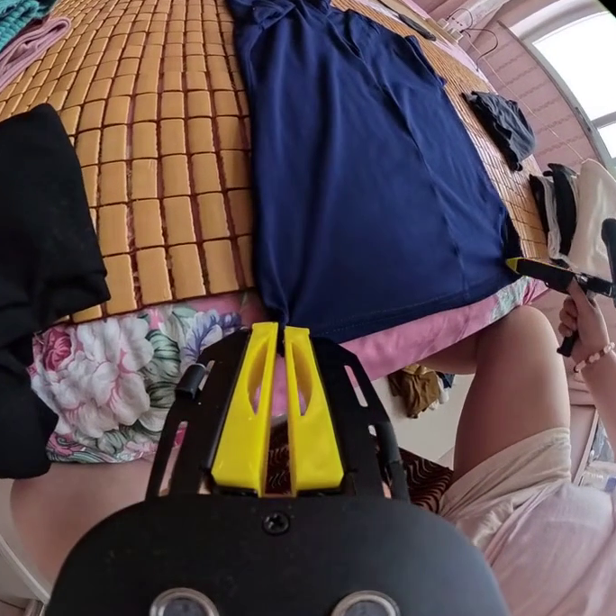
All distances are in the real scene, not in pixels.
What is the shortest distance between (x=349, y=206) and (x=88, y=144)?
270mm

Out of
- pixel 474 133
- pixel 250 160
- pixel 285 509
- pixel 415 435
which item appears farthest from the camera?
pixel 415 435

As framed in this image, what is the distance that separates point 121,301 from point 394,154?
356 millimetres

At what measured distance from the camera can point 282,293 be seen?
0.211 metres

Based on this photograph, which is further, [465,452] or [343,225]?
[465,452]

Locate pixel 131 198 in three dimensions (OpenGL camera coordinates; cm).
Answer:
(-14.8, 9.7, -17.3)

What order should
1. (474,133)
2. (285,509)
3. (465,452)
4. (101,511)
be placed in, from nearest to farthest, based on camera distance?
(285,509)
(101,511)
(465,452)
(474,133)

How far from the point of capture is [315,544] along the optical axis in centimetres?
3.9

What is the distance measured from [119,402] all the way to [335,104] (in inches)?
15.36

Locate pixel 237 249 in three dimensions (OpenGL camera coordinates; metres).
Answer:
(-0.059, 0.050, -0.206)

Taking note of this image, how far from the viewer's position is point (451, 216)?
333 millimetres

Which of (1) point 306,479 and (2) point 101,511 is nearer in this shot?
(1) point 306,479

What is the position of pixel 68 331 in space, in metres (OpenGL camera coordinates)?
(-0.184, -0.015, -0.140)

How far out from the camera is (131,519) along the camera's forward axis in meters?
0.036

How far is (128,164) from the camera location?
0.174 metres

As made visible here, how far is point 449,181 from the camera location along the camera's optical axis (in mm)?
350

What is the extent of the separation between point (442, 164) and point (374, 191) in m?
0.194

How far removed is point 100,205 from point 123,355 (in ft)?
0.419

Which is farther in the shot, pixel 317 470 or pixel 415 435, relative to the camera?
pixel 415 435

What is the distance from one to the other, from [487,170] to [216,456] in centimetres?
71.1

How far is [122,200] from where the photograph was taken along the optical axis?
0.550 ft

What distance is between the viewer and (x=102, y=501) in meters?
0.128

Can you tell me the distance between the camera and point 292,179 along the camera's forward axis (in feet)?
0.753
